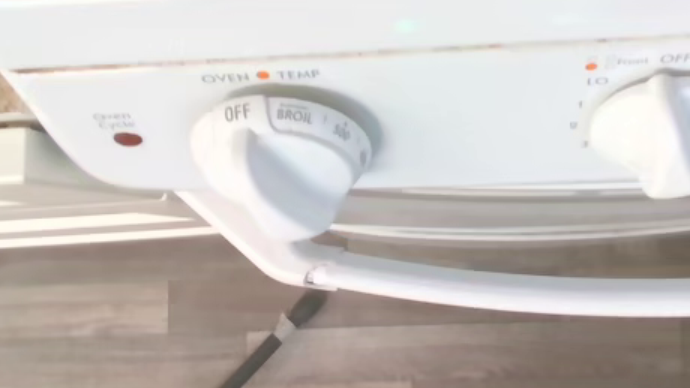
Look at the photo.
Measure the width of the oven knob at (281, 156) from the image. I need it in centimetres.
5.5 centimetres, roughly.
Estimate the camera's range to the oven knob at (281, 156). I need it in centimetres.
Roughly 29.2 centimetres from the viewpoint.
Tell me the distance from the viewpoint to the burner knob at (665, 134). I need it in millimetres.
Maybe 284 millimetres.
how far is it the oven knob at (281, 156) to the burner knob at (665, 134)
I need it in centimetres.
About 12.3 centimetres, straight-line.
